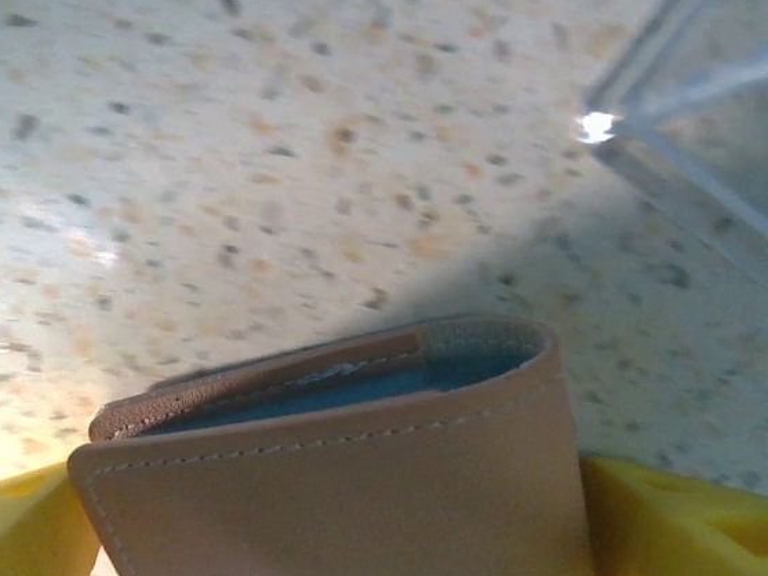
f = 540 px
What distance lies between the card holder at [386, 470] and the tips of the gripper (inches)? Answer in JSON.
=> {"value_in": 1.1}
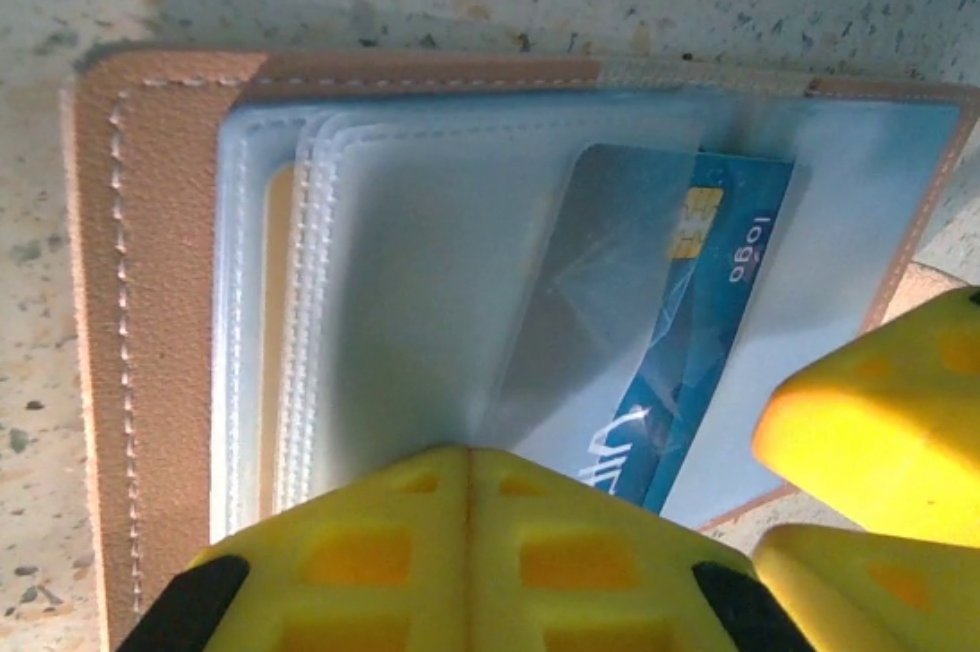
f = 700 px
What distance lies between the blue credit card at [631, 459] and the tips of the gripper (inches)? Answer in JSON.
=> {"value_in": 1.7}
